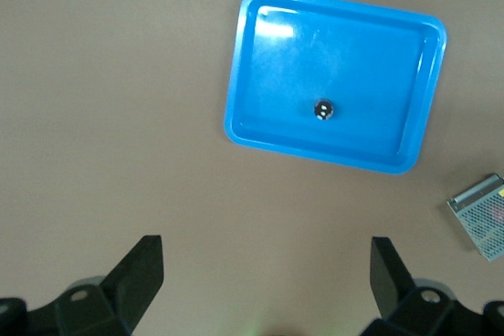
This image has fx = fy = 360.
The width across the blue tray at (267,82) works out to 33.7 centimeters.
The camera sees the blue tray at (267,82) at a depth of 62.2 centimeters.
